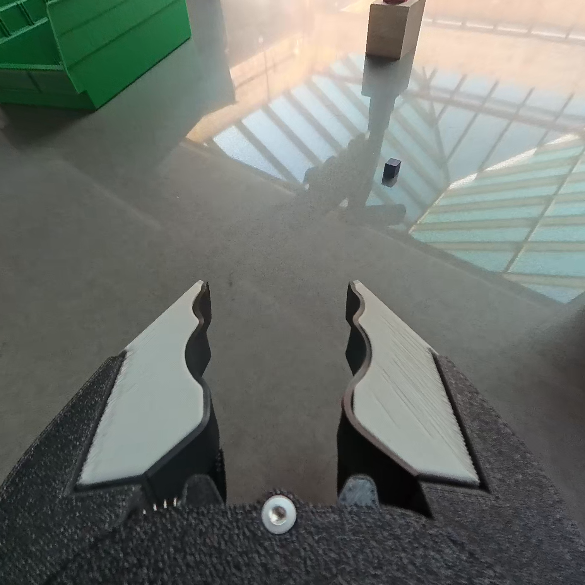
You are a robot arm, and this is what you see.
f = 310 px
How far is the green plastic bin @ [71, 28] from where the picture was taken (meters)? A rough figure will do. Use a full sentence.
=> In camera coordinates, the green plastic bin @ [71, 28] has a depth of 0.36m.
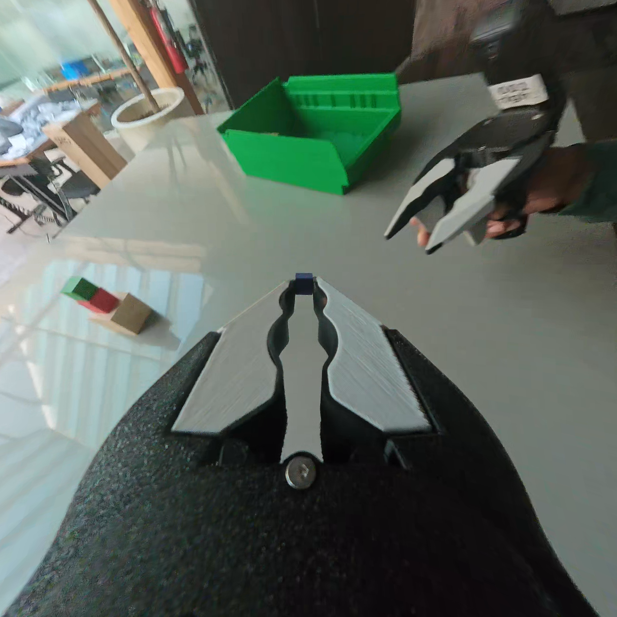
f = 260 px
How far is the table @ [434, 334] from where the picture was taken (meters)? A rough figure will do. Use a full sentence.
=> In camera coordinates, the table @ [434, 334] has a depth of 0.30m.
